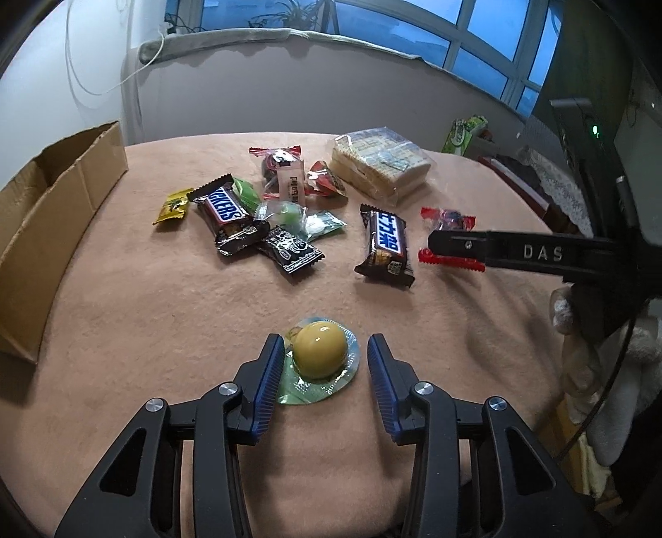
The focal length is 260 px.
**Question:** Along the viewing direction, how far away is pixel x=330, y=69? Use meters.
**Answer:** about 0.56 m

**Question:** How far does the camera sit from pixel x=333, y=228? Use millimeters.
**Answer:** about 190 mm

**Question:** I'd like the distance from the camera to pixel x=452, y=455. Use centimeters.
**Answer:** about 4 cm

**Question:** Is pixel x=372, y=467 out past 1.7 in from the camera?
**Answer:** yep

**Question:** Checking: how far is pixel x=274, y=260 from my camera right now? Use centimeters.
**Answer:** about 16 cm

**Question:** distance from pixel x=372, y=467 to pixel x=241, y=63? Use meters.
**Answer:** about 0.80 m

